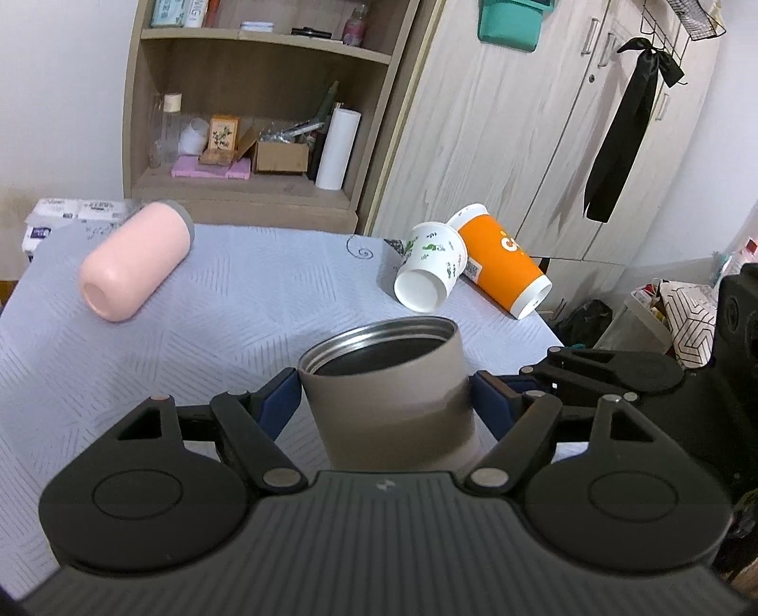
Relative to the white printed paper cup at (435,257), does the taupe cup at (385,388) belong to the background or the foreground of the shot? the foreground
If they were exactly equal in size, which would fill less of the frame: the taupe cup at (385,388) or the white printed paper cup at (435,257)? the white printed paper cup
If a horizontal line swept up the image from its bottom edge, which would it touch first, the taupe cup at (385,388) or the orange paper cup at (498,266)? the taupe cup
